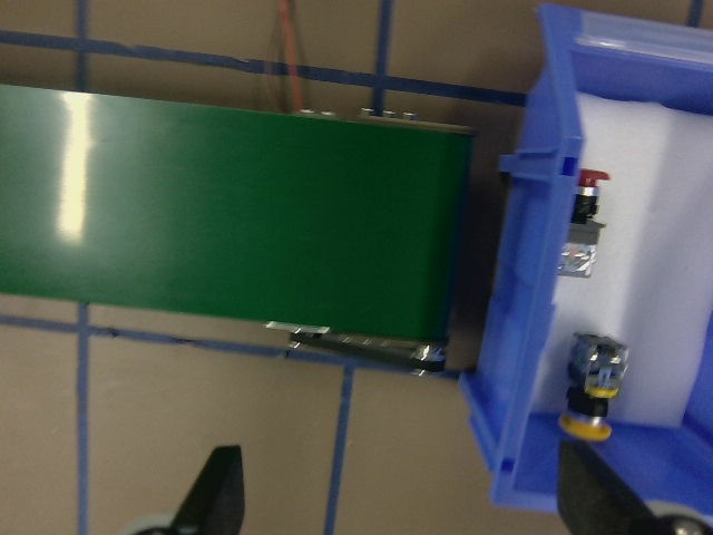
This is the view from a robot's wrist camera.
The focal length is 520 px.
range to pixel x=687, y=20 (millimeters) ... 398
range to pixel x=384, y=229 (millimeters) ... 361
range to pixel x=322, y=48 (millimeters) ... 405
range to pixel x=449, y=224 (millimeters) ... 361
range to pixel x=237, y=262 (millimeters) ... 369
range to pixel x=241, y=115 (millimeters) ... 349
